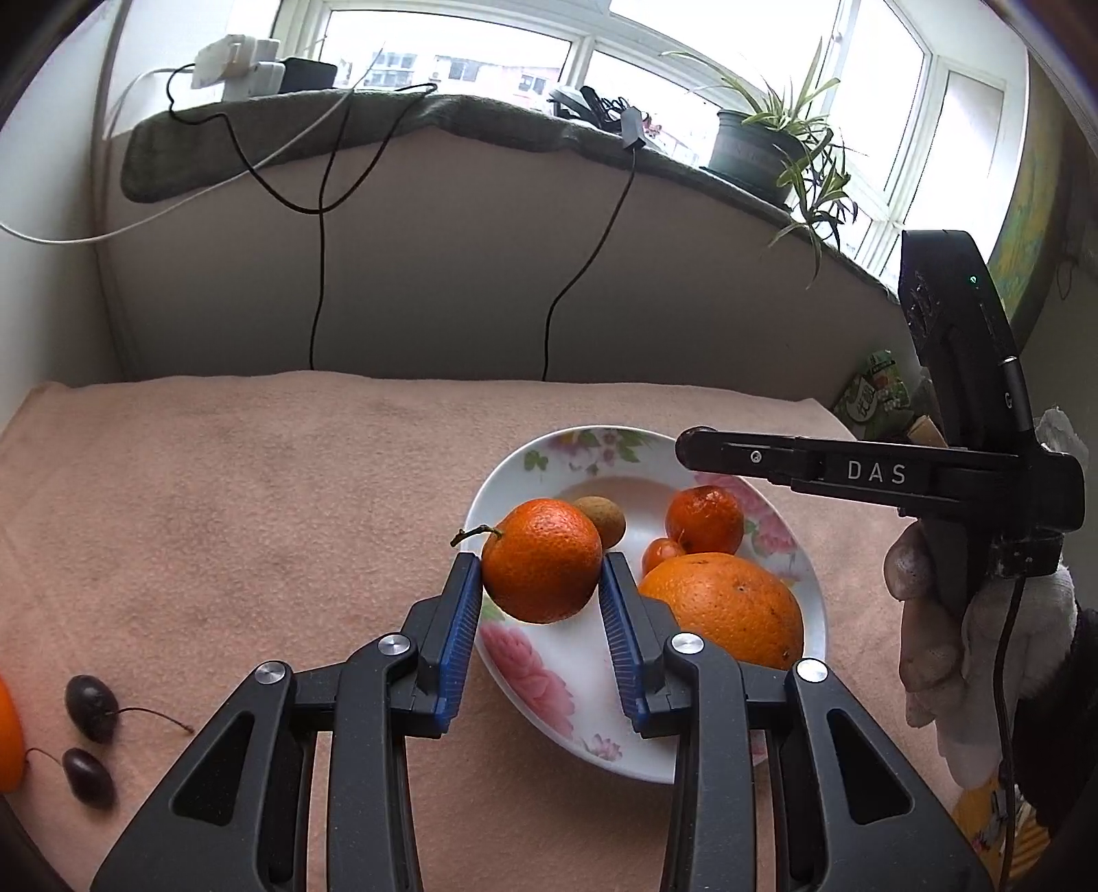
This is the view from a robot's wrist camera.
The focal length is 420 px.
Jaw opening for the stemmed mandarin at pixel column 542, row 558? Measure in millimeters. About 35 mm.
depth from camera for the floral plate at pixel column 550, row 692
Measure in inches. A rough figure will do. It's 5 in away.
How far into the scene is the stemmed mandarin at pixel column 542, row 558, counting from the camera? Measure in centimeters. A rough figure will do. 10 cm or so.
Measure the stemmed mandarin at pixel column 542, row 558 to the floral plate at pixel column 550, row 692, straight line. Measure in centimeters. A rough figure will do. Straight line: 6 cm.
